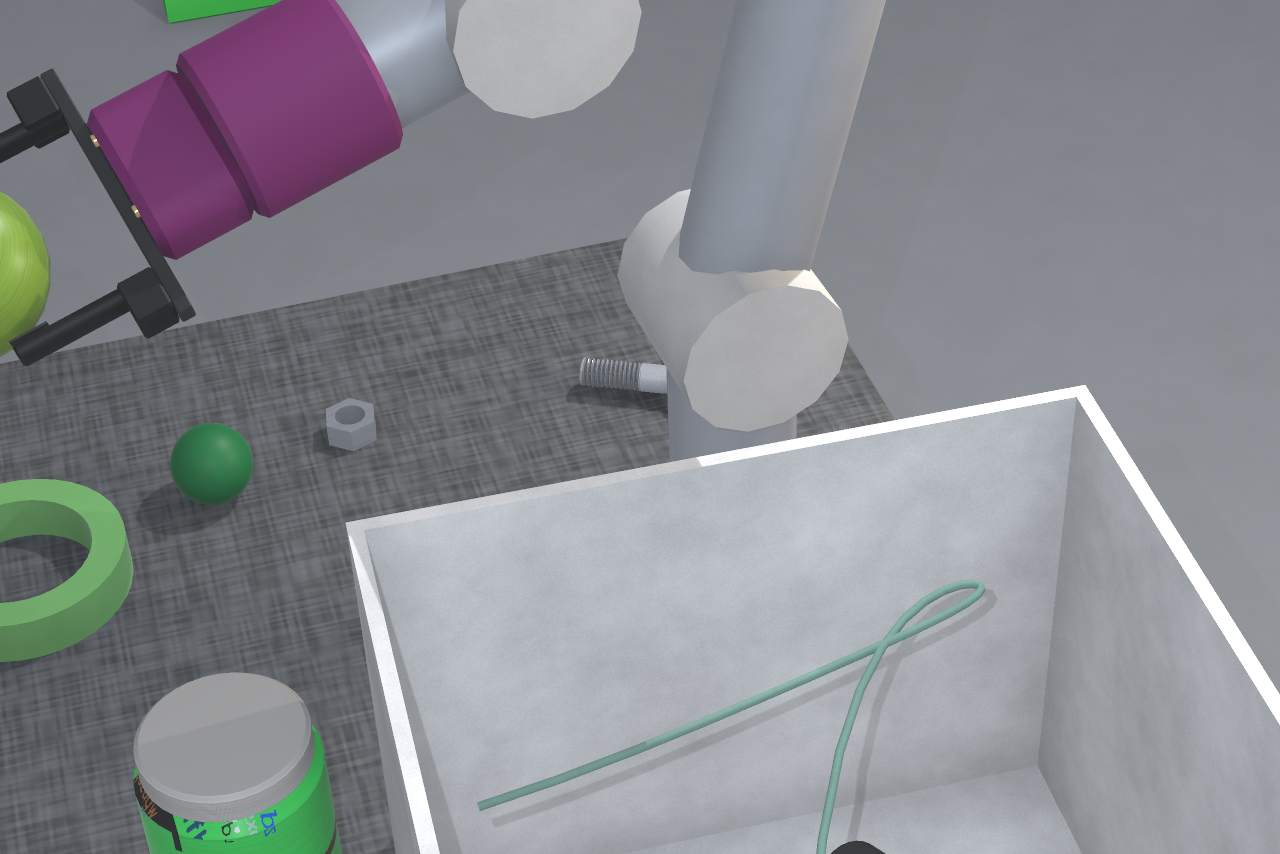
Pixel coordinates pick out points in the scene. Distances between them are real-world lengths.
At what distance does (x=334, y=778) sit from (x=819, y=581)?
266 millimetres

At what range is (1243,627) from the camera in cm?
207.0

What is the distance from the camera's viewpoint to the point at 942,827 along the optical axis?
1070 millimetres

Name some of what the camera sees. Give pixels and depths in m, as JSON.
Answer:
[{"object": "ball", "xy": [211, 463], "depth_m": 1.231}]

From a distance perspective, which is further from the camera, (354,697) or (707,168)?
(354,697)

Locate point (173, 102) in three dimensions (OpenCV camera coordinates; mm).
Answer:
(-178, -124, 917)

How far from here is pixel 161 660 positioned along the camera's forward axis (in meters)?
1.172

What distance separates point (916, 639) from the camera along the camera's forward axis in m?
1.024

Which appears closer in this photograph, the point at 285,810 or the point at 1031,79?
the point at 285,810

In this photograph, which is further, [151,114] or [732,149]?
[732,149]

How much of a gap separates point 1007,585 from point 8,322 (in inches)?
16.67

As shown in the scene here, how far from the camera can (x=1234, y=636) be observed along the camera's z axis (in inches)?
33.53

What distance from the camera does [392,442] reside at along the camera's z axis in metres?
1.294

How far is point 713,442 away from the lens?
1075 millimetres

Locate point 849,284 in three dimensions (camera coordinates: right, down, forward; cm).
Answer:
(21.6, -14.7, 247.0)

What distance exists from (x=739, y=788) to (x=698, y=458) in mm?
191

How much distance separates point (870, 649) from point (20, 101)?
15.38 inches

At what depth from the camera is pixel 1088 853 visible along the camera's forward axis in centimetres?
104.7
